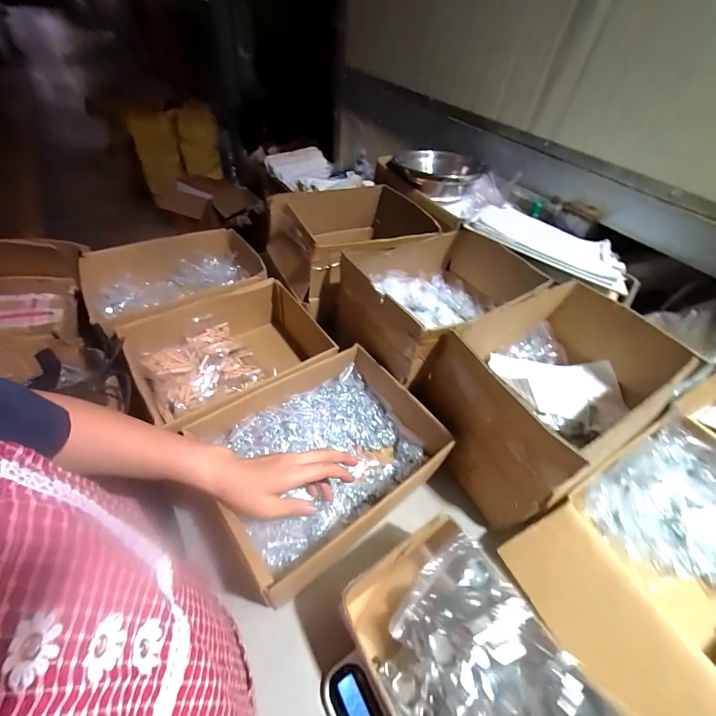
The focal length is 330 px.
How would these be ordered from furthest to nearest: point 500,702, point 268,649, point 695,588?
point 695,588
point 268,649
point 500,702

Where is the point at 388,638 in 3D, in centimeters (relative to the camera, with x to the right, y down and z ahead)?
(3.5, 32.8, 38.7)

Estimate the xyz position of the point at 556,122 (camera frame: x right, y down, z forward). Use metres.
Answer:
(0.454, -0.538, 0.757)

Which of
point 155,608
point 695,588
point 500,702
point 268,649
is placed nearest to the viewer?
point 155,608

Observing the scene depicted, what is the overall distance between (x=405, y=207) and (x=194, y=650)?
2.691 ft

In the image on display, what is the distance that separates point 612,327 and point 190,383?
732mm

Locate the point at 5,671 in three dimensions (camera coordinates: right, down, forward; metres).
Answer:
(-0.155, 0.138, 0.145)

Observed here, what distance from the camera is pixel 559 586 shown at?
1.372 ft

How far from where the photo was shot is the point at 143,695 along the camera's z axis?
0.21 m

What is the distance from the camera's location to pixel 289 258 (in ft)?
2.34

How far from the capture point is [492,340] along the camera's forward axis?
580mm

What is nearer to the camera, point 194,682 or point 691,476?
point 194,682

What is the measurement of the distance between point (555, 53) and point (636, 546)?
93.6 centimetres

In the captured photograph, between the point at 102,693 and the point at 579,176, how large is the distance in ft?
3.39

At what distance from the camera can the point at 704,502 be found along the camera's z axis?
506 mm

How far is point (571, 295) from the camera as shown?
582mm

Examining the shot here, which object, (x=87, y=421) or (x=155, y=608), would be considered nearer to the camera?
(x=155, y=608)

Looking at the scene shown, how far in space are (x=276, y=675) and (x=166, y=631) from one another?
0.768ft

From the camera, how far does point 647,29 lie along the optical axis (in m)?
0.59

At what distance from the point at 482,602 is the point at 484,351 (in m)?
0.38

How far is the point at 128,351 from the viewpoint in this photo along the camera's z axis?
0.54m

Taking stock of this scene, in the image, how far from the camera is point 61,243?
810 mm

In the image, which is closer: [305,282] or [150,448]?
[150,448]
